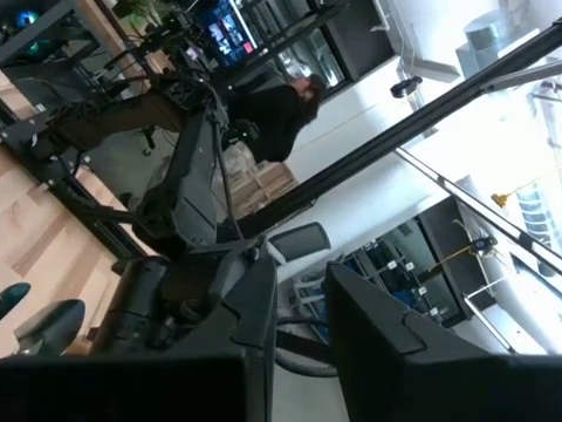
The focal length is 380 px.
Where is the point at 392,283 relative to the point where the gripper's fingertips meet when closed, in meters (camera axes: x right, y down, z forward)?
(1.532, 0.975, 5.133)

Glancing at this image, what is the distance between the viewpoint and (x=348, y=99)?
17.268 feet

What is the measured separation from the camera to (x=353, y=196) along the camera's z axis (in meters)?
4.74

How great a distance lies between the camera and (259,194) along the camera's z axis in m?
5.52

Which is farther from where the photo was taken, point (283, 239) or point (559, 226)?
point (559, 226)

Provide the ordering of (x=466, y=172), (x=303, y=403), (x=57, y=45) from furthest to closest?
(x=466, y=172) > (x=303, y=403) > (x=57, y=45)

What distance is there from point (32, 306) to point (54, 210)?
0.23 m

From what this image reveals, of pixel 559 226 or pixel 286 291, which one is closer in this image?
pixel 559 226

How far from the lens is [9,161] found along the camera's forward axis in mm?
671

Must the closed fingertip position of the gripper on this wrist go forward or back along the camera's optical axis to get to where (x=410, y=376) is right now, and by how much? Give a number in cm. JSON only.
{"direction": "back", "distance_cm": 5.4}

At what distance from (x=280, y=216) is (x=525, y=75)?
52.4 centimetres

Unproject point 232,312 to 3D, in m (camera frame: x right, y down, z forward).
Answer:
(-0.009, 0.019, 0.071)

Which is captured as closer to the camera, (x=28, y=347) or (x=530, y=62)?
(x=28, y=347)

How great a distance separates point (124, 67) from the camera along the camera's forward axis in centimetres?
187.8

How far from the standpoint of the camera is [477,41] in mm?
2775

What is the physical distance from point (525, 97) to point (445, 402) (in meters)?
3.82

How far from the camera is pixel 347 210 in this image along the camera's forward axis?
4742 mm

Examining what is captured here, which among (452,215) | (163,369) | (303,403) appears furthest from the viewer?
(452,215)

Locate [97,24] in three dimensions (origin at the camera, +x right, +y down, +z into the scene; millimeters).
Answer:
(-854, -870, 1745)

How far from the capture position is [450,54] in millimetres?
3947

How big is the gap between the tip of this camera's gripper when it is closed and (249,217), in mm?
705

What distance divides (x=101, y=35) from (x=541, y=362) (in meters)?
2.11

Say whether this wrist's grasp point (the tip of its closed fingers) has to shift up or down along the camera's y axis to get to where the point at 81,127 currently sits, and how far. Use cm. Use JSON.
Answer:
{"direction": "up", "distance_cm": 17.3}

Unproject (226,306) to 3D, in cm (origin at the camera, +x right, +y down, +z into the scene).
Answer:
(-1.1, 1.9, 7.4)

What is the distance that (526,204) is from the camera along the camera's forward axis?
130.98 inches

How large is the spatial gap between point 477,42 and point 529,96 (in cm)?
76.8

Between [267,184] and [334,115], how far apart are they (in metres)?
1.35
